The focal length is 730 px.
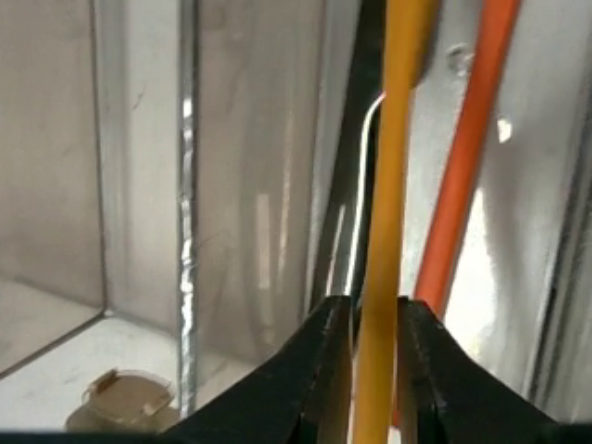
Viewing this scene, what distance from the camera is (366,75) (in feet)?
0.619

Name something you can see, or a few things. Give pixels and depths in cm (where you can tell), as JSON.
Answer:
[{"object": "orange handle", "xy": [500, 51], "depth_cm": 17.1}, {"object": "slim yellow-orange utensil", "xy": [394, 143], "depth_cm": 14.3}, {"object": "clear divider", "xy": [190, 88]}]

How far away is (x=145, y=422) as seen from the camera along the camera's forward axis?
218 millimetres

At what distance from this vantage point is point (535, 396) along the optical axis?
0.195m

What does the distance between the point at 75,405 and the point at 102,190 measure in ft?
0.231

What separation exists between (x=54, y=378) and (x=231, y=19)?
12.2 cm

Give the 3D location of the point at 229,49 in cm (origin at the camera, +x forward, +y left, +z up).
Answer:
(20.9, 1.8, 4.9)

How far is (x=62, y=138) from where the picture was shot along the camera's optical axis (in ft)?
0.825

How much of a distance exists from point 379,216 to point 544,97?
0.058 m

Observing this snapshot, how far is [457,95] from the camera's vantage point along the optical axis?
0.181 metres

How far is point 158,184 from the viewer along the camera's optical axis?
24.0cm

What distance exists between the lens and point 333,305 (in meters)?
0.141

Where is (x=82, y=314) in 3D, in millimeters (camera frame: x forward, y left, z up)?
(264, 74, -32)

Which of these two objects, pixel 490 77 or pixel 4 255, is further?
pixel 4 255

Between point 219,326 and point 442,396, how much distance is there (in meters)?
0.160

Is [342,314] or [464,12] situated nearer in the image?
[342,314]

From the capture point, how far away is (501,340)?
19.6cm

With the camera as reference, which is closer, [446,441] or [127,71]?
[446,441]
